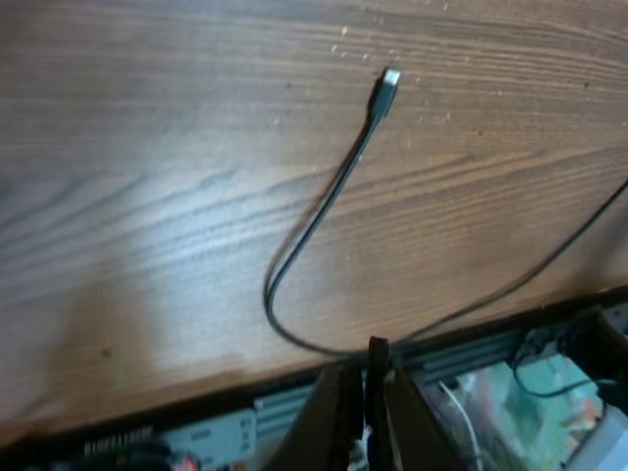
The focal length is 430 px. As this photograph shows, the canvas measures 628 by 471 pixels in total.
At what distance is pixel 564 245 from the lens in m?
0.424

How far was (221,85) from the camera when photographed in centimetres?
22.6

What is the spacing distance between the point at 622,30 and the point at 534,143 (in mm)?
97

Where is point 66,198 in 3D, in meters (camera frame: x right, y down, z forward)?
(-0.130, -0.020, 0.233)

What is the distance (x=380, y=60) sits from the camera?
0.806ft

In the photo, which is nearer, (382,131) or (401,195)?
(382,131)

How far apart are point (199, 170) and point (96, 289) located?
10.0 centimetres

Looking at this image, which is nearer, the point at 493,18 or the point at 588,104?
the point at 493,18

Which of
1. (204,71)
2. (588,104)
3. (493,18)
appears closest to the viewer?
(204,71)

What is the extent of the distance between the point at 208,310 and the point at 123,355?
6.6 cm

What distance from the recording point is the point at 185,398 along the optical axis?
1.162ft

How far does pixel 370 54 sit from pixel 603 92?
21.4 centimetres

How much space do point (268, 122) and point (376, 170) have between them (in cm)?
8.4

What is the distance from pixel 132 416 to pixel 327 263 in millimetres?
196

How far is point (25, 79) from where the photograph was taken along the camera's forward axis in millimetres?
198

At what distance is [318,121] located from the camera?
10.02 inches

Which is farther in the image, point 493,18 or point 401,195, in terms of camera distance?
point 401,195

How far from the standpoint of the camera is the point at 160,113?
224mm

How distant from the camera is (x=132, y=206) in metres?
0.247

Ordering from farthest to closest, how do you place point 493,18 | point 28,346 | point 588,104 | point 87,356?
point 588,104 → point 87,356 → point 28,346 → point 493,18

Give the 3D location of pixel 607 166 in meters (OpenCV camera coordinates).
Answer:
(0.275, -0.065, 0.375)

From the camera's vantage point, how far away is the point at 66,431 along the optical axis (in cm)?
33.1

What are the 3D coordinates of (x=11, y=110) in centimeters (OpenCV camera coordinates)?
(-13.7, -5.7, 20.2)
